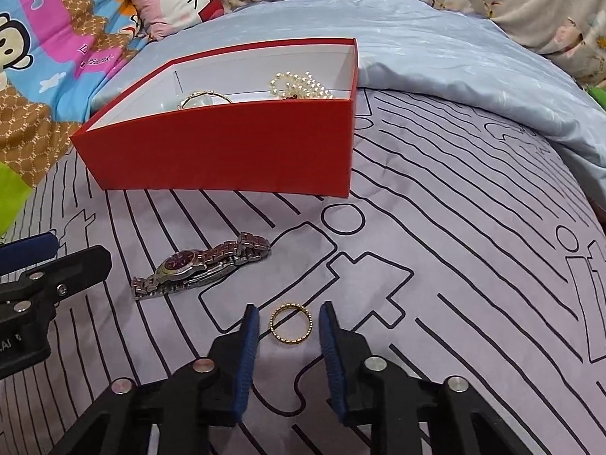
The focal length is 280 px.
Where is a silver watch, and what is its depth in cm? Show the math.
Position in the image: (200, 269)
Opposite edges: (196, 249), (206, 284)
Size in pixels = √((206 - 196)² + (284 - 249)²) = 36 px
Physical size ≈ 2.0 cm
Depth = focal length × physical size / size in pixels = 280 × 2.0 / 36 = 15.6 cm
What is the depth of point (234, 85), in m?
0.288
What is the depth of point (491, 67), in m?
0.265
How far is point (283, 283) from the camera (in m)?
0.140
